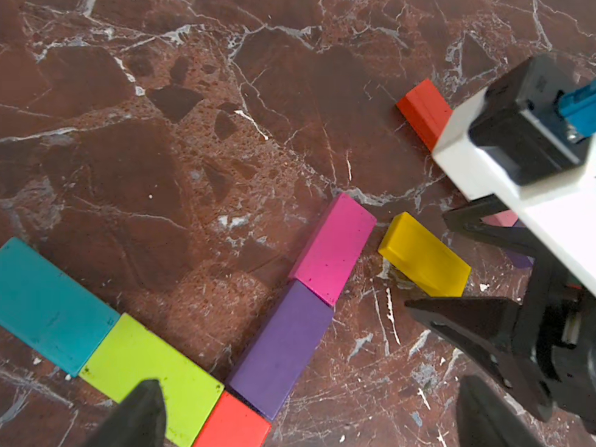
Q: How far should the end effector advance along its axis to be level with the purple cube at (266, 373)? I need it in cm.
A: 8 cm.
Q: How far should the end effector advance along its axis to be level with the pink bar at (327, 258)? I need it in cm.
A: 13 cm.
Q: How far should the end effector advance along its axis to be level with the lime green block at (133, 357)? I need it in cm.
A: 7 cm.
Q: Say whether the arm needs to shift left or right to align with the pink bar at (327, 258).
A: Right.
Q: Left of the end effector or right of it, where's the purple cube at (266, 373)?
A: Left.
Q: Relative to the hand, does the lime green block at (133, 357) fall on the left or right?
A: Left.
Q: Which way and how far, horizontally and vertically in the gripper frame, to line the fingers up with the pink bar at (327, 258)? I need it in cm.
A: 1 cm right, 7 cm down.
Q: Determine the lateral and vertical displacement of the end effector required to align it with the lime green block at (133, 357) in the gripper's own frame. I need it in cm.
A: 8 cm left, 7 cm down.
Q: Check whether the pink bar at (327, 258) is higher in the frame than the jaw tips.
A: Yes.
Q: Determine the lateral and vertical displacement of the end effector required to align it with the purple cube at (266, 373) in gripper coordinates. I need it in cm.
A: 2 cm left, 9 cm down.
